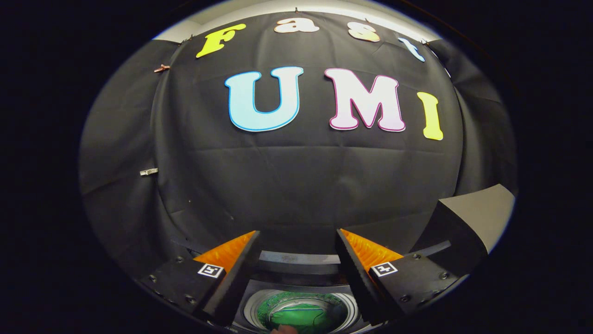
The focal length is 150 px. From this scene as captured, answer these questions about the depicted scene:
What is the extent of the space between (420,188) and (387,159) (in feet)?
0.796

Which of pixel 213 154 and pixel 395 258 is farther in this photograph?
pixel 213 154

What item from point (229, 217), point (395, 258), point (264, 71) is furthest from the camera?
point (229, 217)

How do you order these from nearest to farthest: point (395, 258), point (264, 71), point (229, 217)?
point (395, 258)
point (264, 71)
point (229, 217)

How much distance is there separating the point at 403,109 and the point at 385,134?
161mm

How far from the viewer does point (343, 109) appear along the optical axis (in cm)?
42.2

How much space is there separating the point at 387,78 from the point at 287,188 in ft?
1.946

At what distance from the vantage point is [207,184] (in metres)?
0.493

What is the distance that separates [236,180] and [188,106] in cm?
40.1

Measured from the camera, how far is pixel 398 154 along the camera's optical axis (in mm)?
463

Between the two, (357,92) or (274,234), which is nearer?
(357,92)

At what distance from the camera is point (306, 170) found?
1.550 ft

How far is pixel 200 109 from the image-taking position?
16.64 inches

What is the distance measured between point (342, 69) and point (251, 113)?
13.91 inches

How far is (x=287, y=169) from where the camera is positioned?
0.472m

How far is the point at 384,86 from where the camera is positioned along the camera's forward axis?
39.6 centimetres

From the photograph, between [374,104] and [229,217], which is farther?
[229,217]

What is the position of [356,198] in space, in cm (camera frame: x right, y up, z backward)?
(19.3, -10.3, -50.3)

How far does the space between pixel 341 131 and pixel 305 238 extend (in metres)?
0.451

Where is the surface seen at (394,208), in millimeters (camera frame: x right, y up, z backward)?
(373, -165, -513)

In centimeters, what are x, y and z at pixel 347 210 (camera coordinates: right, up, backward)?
(16.7, -15.3, -51.2)

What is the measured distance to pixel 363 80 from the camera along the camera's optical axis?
0.393 m

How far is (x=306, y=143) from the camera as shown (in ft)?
1.467
